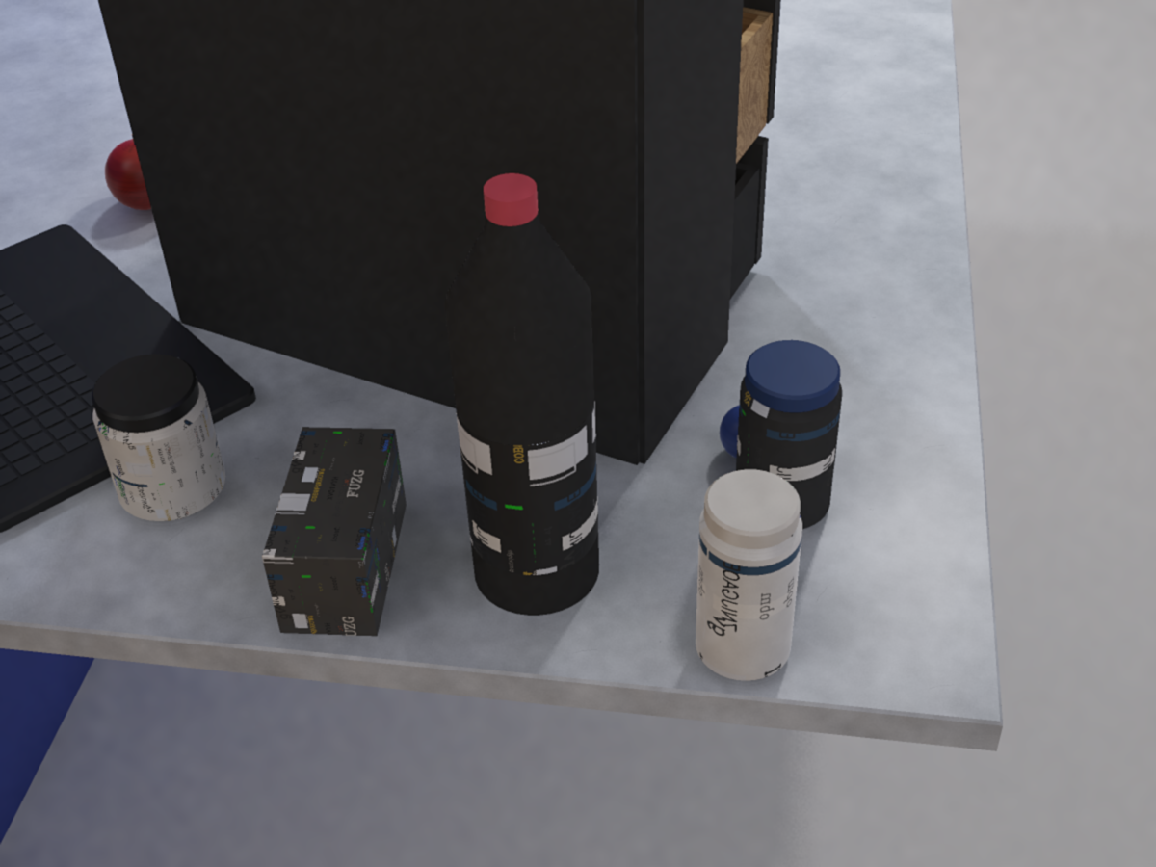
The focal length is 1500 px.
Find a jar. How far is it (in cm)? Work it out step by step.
Location: (792, 420)
Opposite edges: (738, 427), (836, 438)
Size in pixels = √((836 - 738)² + (438 - 427)²) = 99 px
True size ≈ 6.6 cm
Depth = focal length · true size / size in pixels = 1500 · 6.6 / 99 = 100.0 cm
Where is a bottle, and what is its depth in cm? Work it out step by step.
Location: (525, 408)
Opposite edges: (454, 397), (593, 391)
Size in pixels = √((593 - 454)² + (397 - 391)²) = 139 px
True size ≈ 8.5 cm
Depth = focal length · true size / size in pixels = 1500 · 8.5 / 139 = 91.7 cm
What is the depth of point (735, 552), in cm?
89.5
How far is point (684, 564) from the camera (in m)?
1.052
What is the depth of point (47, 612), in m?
1.037
